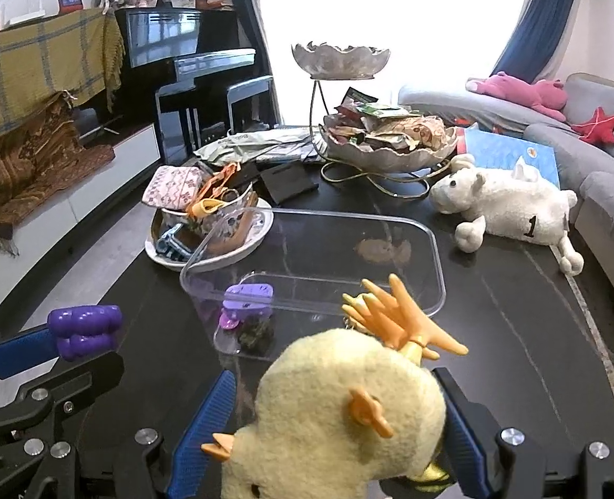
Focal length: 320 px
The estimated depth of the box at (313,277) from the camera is 0.41m.
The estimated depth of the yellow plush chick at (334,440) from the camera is 0.07m.
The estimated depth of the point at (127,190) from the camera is 1.42m.
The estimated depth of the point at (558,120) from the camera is 1.59m.
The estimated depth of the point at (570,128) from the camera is 1.44m.
